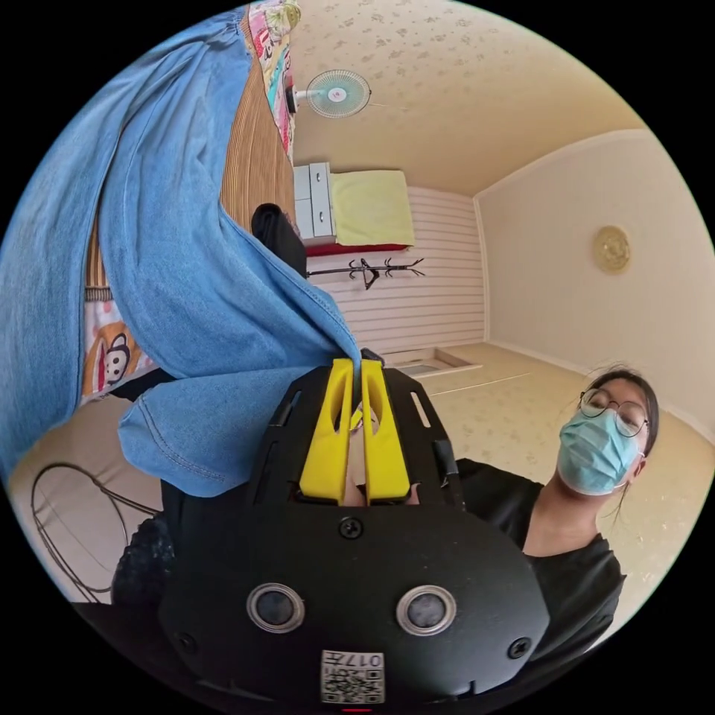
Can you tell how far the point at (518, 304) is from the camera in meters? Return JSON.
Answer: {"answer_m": 2.27}
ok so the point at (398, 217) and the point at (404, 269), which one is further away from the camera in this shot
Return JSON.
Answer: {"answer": "point at (404, 269)"}
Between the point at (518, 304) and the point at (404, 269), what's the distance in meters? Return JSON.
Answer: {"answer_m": 1.61}
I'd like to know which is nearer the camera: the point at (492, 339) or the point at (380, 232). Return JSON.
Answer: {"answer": "point at (380, 232)"}
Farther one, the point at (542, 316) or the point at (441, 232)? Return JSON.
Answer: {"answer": "point at (441, 232)"}
